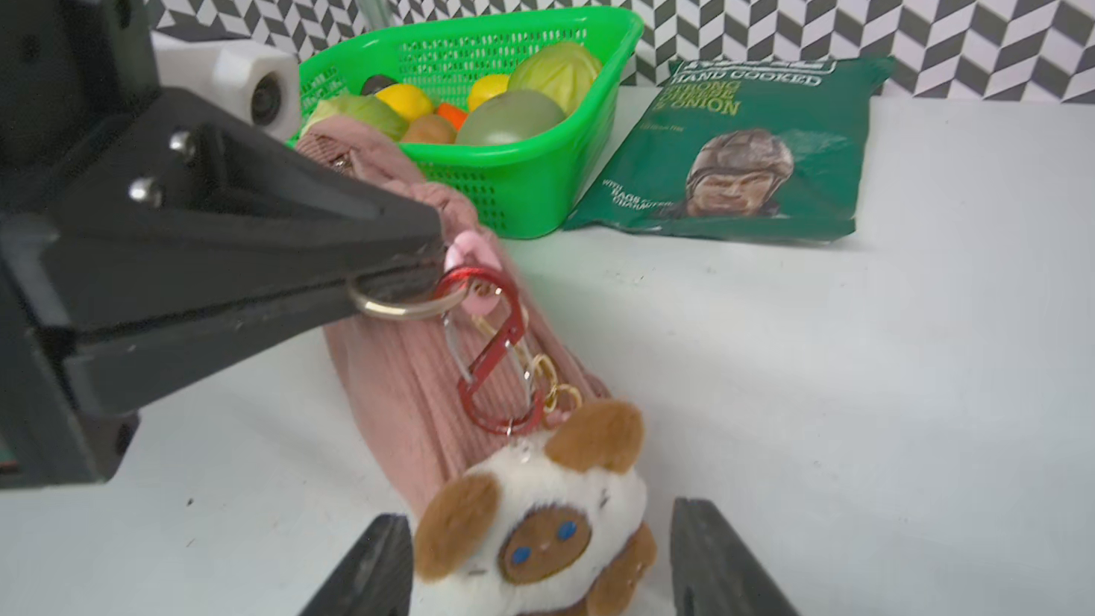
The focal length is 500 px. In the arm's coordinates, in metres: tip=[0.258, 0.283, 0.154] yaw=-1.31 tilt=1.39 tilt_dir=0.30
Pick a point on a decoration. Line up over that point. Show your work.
Decoration: pixel (537, 537)
Spot straight below the gripper: below the image
Offset right in the image ≈ -0.005 m
Offset up in the image ≈ 0.018 m
Image right, in the arm's axes = (cos(yaw), sin(yaw)) = (cos(-1.31), sin(-1.31)) = (0.258, -0.966)
Image up, in the arm's axes = (-sin(yaw), cos(yaw)) = (0.966, 0.258)
Move = offset right × image right + offset up × image up = -0.005 × (0.258, -0.966) + 0.018 × (0.966, 0.258) = (0.016, 0.009) m
New position = tip + move = (0.258, 0.283) + (0.016, 0.009) = (0.274, 0.292) m
Length of the move = √(0.016² + 0.009²) = 0.018 m
Lined up already (within 0.02 m)? 0.018 < 0.02, so yes
